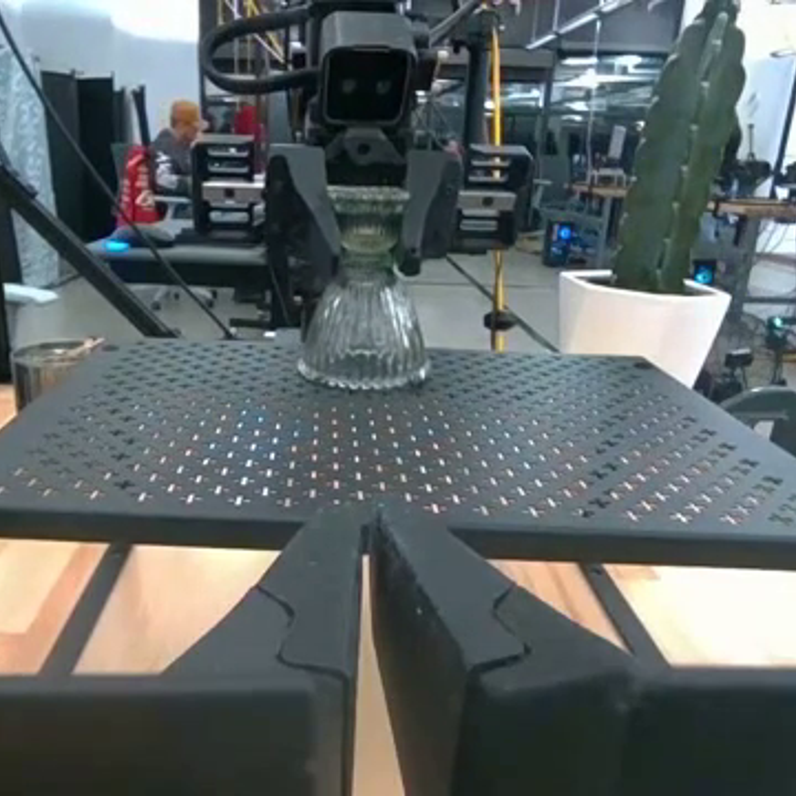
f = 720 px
[request] What is the depth gap between the gripper fingertips and the wide silvery holder @ (x=365, y=354), along the approach direction only? Tell me briefly.
[reply] It's 23.8 cm.
